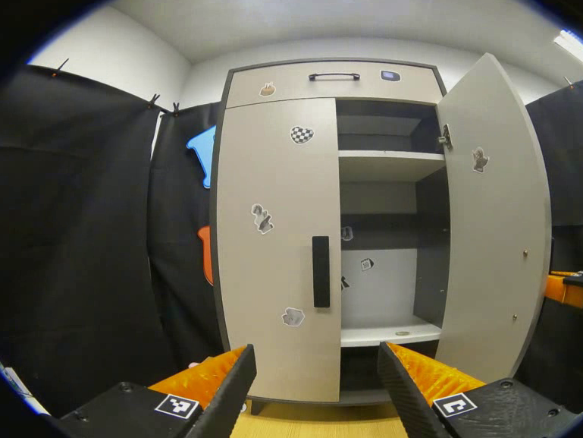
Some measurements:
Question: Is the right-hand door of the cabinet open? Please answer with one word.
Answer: Yes

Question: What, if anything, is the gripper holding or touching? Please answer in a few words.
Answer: Nothing; the gripper is empty.

Question: Work out how far the dark vertical handle at (321, 272) is from the camera's viewpoint. (in centimetres)
Answer: Roughly 41.2 centimeters

Question: what is the distance from camera to the spot at pixel (402, 314) minus the distance to the shelves at (389, 165)
(in centimetres)
Answer: Roughly 15.1 centimeters

Question: Under 20 centimeters from the camera, the spot at pixel (253, 126)? True or false?
Answer: False

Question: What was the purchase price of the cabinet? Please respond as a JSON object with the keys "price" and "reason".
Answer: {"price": null, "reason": "The purchase price of the cabinet cannot be determined from the photo."}

